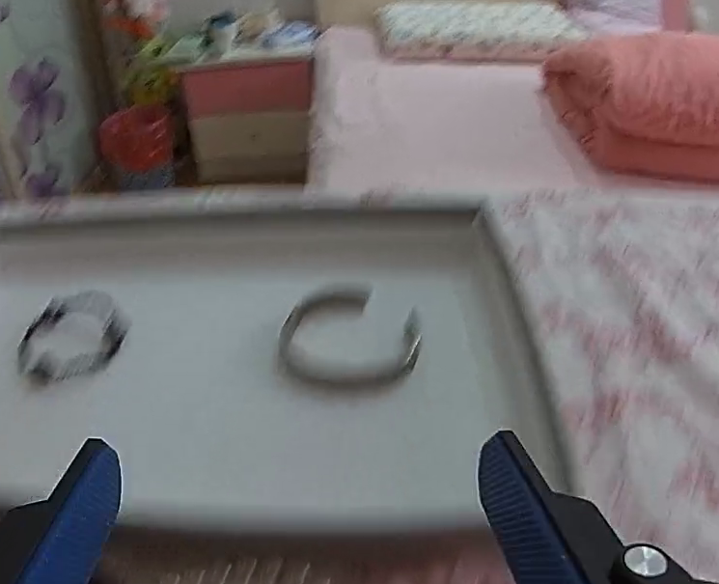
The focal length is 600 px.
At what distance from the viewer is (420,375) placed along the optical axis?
0.900 feet

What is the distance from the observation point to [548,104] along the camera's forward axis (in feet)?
4.648

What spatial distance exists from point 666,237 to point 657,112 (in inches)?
31.35

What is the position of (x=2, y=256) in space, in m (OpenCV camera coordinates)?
(-0.237, -0.024, 0.346)

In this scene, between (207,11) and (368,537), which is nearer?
(368,537)

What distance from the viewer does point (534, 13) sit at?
181.9cm

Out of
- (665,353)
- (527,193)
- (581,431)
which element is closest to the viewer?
(581,431)

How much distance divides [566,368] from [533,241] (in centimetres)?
11.3

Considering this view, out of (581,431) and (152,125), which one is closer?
(581,431)

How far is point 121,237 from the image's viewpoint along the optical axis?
34.8 cm

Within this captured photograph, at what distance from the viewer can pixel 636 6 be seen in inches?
71.70

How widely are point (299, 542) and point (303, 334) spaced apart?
0.133 metres

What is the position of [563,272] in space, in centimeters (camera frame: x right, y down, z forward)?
(12.1, -1.1, 33.9)

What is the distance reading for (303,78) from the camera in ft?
6.089

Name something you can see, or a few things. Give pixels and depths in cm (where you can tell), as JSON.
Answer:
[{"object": "black bead bracelet", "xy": [73, 334]}, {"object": "silver cuff bangle", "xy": [348, 339]}, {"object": "pink bed", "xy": [457, 117], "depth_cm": 134.9}, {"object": "nightstand", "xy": [245, 117], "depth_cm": 193.6}, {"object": "grey tray", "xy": [525, 358], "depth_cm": 25.7}]

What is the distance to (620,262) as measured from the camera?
0.347 metres

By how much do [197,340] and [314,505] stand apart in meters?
0.117

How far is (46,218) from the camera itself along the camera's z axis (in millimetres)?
343
